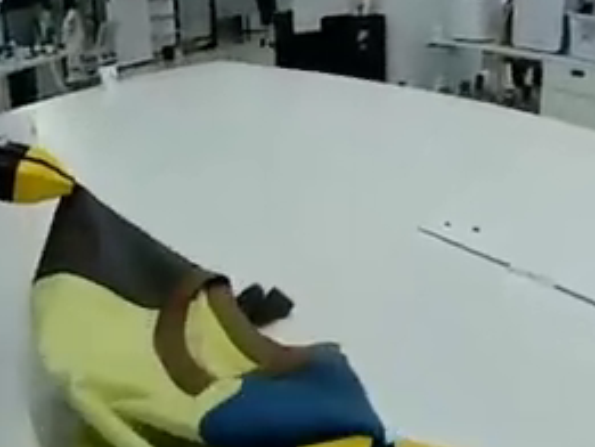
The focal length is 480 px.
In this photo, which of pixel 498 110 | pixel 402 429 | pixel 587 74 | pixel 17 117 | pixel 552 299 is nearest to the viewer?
pixel 402 429

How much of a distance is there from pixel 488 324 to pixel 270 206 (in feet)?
1.06

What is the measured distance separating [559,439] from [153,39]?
6.05 m

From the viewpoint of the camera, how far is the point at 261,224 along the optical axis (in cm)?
56.7

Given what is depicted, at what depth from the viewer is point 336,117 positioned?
99.9 cm

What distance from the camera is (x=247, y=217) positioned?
0.59m

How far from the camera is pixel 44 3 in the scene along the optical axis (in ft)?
15.94

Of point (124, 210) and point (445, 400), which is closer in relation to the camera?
point (445, 400)

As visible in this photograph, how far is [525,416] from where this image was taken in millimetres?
284

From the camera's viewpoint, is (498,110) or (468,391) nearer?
(468,391)

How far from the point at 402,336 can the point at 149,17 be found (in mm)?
5912

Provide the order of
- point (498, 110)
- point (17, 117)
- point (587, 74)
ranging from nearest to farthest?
1. point (498, 110)
2. point (17, 117)
3. point (587, 74)

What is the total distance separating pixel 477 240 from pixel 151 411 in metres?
0.41

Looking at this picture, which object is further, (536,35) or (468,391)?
(536,35)

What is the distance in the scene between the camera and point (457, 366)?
0.34m

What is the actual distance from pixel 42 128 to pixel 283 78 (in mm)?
736

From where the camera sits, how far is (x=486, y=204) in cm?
58.0

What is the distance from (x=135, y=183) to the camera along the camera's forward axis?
0.72m

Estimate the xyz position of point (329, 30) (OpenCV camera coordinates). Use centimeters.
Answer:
(16.2, -111.9, 264.1)

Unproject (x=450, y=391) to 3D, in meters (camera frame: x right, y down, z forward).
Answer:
(0.105, 0.120, 0.315)

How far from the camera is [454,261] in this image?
0.47 metres

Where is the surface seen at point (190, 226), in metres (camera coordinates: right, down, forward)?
(-0.130, 0.005, 0.575)

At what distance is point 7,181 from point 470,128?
31.88 inches
